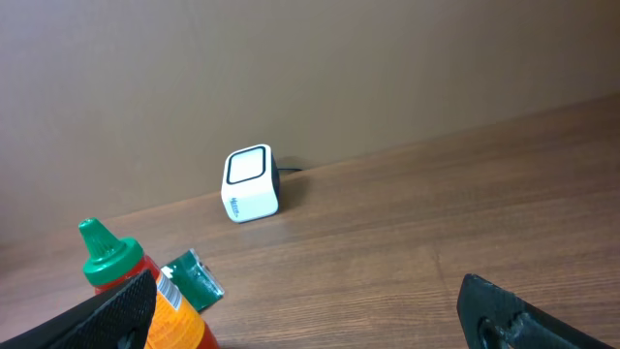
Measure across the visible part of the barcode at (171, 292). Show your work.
True span ≈ 2.6 cm
Endpoints: (159, 279), (181, 303)
Span in pixels = √((181 − 159)² + (303 − 279)²) = 33 px
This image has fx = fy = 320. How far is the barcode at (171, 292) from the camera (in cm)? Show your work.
Depth = focal length × true span ÷ span in pixels = 320 × 2.6 ÷ 33 = 25.2 cm
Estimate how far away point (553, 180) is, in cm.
38.6
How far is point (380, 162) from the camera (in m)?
0.571
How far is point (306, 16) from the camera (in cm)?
51.4
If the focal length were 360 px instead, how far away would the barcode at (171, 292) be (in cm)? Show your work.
Depth = focal length × true span ÷ span in pixels = 360 × 2.6 ÷ 33 = 28.4 cm
